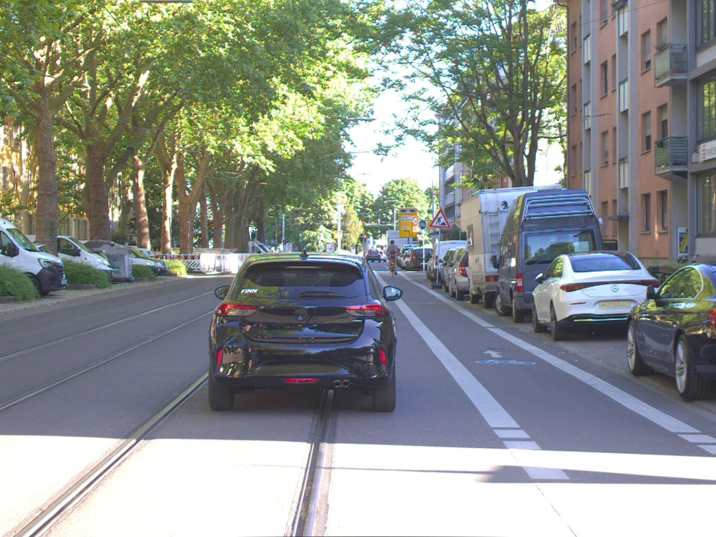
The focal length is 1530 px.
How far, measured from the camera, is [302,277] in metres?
13.2

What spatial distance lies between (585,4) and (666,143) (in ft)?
70.2

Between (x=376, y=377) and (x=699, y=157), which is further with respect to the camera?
(x=699, y=157)

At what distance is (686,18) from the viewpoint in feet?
162

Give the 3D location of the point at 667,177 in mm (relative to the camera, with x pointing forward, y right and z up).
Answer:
(53115, 10728, 3119)

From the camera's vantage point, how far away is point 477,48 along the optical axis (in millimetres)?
66355

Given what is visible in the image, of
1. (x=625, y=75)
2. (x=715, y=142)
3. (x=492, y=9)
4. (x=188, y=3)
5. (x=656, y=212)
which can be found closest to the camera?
(x=715, y=142)

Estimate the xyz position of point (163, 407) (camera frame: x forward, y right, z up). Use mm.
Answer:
(14404, -1824, -1292)

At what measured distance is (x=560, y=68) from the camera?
76.6m

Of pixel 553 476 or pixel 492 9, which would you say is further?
pixel 492 9

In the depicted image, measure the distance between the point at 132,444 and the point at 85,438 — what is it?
0.53 meters

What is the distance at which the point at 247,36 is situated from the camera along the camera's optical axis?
188ft

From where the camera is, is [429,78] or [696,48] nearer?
[696,48]

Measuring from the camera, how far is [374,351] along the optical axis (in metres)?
13.0

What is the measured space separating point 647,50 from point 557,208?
26.1m

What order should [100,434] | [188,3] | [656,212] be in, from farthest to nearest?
1. [656,212]
2. [188,3]
3. [100,434]

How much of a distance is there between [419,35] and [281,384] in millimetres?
60374

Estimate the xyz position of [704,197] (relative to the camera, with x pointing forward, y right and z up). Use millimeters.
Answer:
(46977, 10622, 2179)

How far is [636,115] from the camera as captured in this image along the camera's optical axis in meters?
58.5

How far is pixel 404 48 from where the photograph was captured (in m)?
68.2

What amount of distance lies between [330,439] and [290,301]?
1.35 meters

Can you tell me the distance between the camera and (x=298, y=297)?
15.5 meters

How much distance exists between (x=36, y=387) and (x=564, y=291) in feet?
38.2
